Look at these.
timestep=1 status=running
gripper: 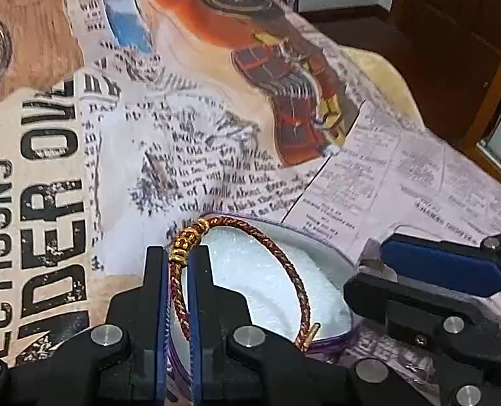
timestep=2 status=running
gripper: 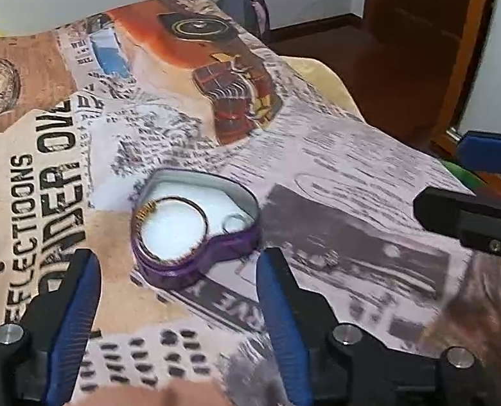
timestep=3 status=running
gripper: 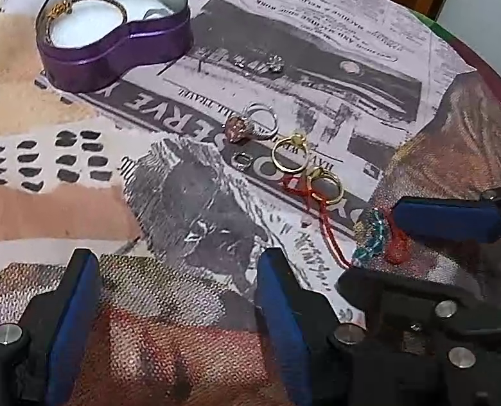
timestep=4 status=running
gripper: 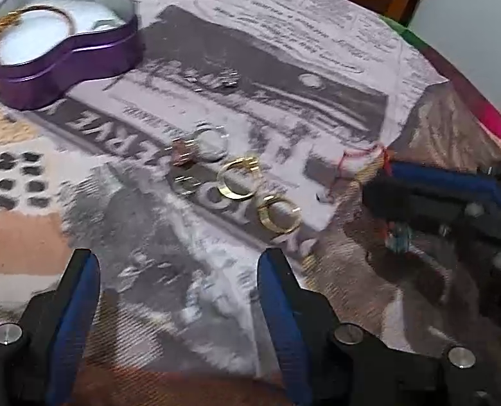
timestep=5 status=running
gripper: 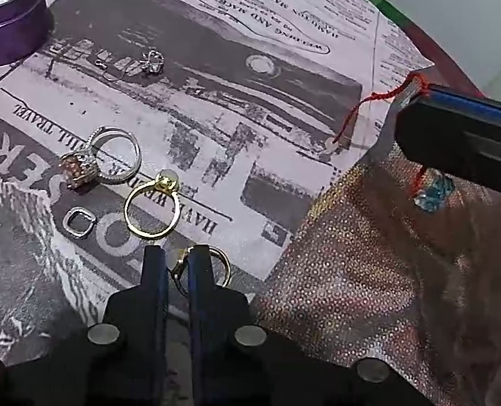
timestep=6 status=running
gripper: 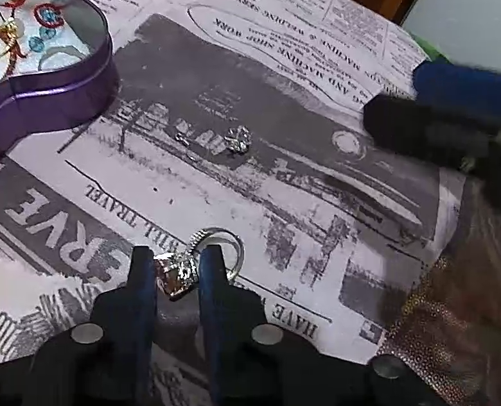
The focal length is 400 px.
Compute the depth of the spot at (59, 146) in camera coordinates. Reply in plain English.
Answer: The distance between the lens and the spot at (59, 146) is 14.5 centimetres.
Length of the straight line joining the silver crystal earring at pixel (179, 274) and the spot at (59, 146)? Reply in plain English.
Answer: The spot at (59, 146) lies at a distance from the silver crystal earring at pixel (179, 274) of about 7.3 centimetres.
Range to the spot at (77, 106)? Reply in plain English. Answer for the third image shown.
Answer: The spot at (77, 106) has a depth from the camera of 20.6 centimetres.
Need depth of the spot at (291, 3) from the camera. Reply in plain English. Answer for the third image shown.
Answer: Relative to the camera, the spot at (291, 3) sits at a depth of 28.8 centimetres.
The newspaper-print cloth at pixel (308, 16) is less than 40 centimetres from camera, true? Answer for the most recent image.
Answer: Yep.
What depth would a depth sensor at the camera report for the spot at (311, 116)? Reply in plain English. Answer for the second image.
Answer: The distance from the camera to the spot at (311, 116) is 45.2 centimetres.
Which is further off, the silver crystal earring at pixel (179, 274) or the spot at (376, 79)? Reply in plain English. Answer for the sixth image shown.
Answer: Comparing the silver crystal earring at pixel (179, 274) with the spot at (376, 79), the object at greater depth is the spot at (376, 79).
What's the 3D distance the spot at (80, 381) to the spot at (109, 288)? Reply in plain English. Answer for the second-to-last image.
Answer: The actual distance between the spot at (80, 381) and the spot at (109, 288) is close to 5.4 centimetres.
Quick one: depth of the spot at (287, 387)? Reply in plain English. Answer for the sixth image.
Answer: Along the camera's viewing axis, the spot at (287, 387) is 6.8 centimetres out.
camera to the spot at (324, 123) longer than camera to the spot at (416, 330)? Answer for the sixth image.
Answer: Yep.
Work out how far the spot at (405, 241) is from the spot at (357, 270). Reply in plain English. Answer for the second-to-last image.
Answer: The spot at (357, 270) lies at a distance from the spot at (405, 241) of about 2.8 centimetres.
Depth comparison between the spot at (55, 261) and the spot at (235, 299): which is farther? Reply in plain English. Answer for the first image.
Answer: Comparing the spot at (235, 299) and the spot at (55, 261), the more distant object is the spot at (55, 261).
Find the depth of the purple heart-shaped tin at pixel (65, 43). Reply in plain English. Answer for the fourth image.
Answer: The depth at the purple heart-shaped tin at pixel (65, 43) is 18.5 centimetres.
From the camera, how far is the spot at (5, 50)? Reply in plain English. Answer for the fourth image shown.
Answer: Seen from the camera, the spot at (5, 50) lies at a depth of 18.8 centimetres.
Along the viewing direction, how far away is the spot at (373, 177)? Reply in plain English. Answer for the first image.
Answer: Measured from the camera, the spot at (373, 177) is 28.4 centimetres away.
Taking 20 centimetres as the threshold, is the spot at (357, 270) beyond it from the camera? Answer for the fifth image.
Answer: Nope.
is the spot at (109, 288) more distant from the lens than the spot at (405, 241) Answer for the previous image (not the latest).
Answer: Nope.
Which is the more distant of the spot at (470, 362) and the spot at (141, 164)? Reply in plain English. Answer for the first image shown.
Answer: Of the spot at (470, 362) and the spot at (141, 164), the more remote from the camera is the spot at (141, 164).
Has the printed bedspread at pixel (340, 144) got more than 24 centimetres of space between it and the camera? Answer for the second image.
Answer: Yep.
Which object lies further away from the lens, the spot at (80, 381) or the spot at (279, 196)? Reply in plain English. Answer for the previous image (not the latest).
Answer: Measured from the camera, the farther of the spot at (80, 381) and the spot at (279, 196) is the spot at (279, 196).
